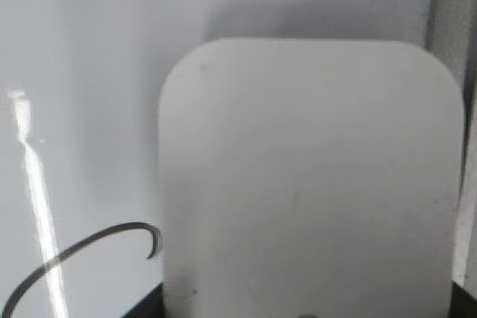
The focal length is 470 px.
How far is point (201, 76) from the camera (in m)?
0.094
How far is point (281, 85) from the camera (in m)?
0.092
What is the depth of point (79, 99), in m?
0.132
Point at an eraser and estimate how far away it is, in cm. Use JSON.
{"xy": [306, 236], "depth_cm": 9.6}
